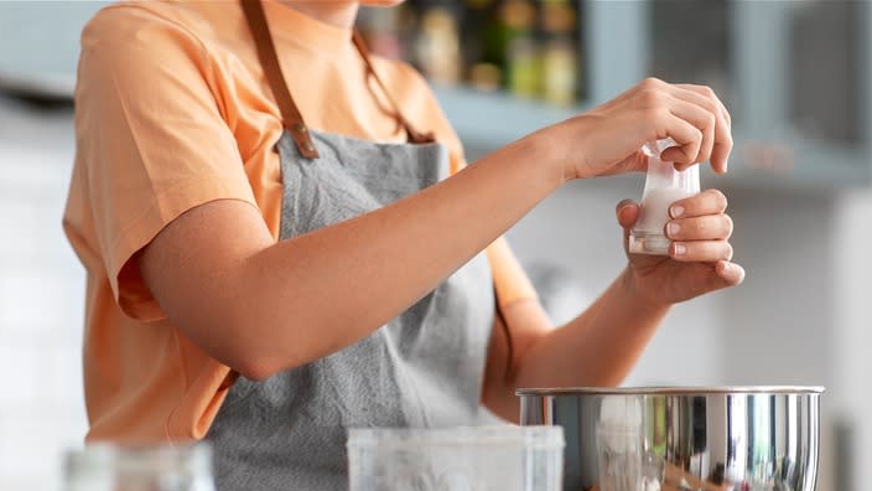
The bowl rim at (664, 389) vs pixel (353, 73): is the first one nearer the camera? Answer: Yep.
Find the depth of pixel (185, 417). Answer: 168.2 cm.
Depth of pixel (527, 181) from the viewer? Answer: 153.2 cm.
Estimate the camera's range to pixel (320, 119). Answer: 183.9 cm.
